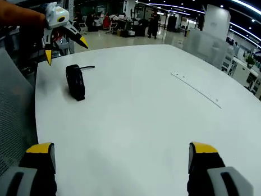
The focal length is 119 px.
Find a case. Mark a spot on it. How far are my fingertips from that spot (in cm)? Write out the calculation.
Where the fingertips would meet: pixel (126, 143), depth: about 12.5 cm
Case: pixel (75, 82), depth: about 32.1 cm
Ahead = object depth - fingertip depth = 32.1 - 12.5 = 19.6 cm
Right of the fingertips: about -13.9 cm
Down from the fingertips: about -8.1 cm
Straight-line distance = sqrt(ahead^2 + right^2 + down^2) = sqrt(19.6^2 + (-13.9)^2 + (-8.1)^2) = 25.4 cm
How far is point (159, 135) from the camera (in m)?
0.261
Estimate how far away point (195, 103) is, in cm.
37.3
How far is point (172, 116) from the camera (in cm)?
31.5
